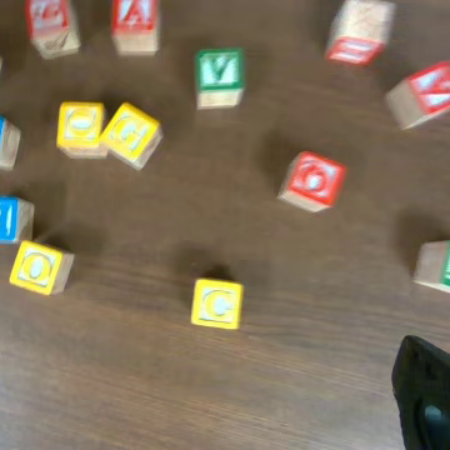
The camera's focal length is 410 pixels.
80 millimetres forward along the gripper axis — would that still leave it short of the blue-topped block at x=3, y=218?
Answer:
yes
Am I to the right of the blue-topped block at x=3, y=218, meaning I should slide left?
Answer:
yes
